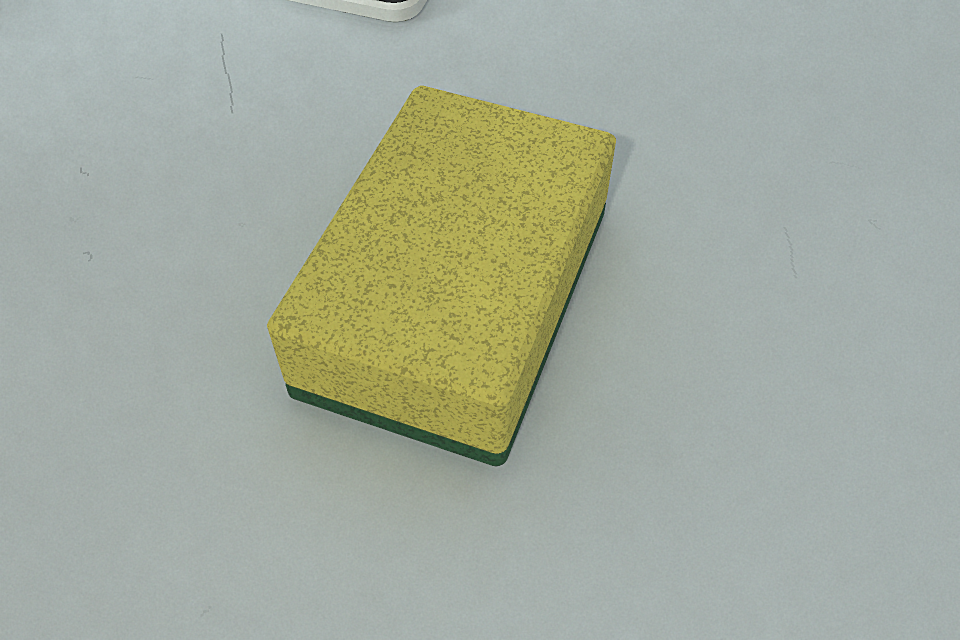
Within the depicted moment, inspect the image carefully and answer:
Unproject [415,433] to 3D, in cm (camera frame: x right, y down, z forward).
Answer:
(-1.7, 2.9, 23.8)

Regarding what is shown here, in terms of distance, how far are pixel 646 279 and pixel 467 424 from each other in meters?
0.081

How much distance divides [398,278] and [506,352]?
35mm

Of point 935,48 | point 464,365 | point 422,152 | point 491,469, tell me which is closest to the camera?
point 464,365

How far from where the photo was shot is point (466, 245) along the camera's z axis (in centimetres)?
23.7

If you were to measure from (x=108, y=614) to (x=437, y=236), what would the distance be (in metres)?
0.120

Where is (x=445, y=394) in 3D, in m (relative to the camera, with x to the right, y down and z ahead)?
(-0.008, 0.017, 0.216)

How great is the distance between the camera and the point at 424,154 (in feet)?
0.842

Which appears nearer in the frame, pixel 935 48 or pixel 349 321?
pixel 349 321

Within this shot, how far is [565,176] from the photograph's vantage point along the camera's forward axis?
0.252m

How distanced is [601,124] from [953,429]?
14.4 cm

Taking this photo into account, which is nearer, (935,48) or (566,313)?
(566,313)

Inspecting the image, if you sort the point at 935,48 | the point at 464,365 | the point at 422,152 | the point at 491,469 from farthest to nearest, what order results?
the point at 935,48
the point at 422,152
the point at 491,469
the point at 464,365

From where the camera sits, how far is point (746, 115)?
1.035ft

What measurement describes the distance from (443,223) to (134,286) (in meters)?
0.098

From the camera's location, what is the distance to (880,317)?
266 millimetres

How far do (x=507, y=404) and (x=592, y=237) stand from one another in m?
0.082

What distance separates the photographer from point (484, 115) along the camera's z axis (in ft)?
0.873

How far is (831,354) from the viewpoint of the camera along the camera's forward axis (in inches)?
10.16

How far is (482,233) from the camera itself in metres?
0.240

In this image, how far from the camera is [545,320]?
231mm

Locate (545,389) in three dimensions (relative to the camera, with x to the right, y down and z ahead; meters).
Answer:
(0.018, 0.019, 0.251)
